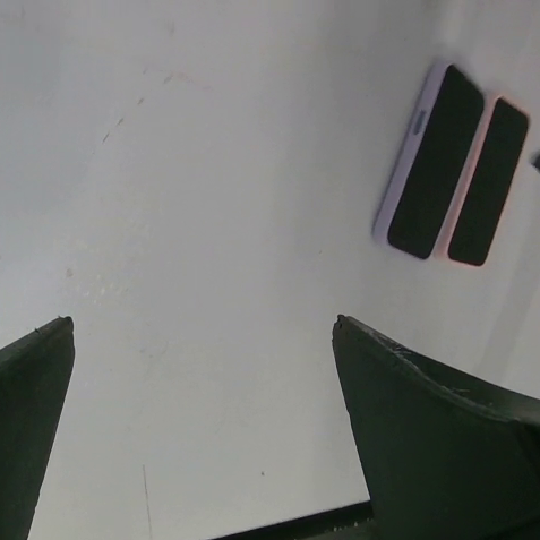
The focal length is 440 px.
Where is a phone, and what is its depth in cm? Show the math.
Pixel: (450, 106)
Edge pixels: (400, 249), (463, 73)
Size in the image = √((463 − 400)² + (249 − 73)²) = 187 px
Actual size ≈ 14.5 cm
Depth = focal length × actual size ÷ size in the image = 440 × 14.5 ÷ 187 = 34.1 cm
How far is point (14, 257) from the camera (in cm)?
21.0
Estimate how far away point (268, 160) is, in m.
0.274
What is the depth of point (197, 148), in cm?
24.7
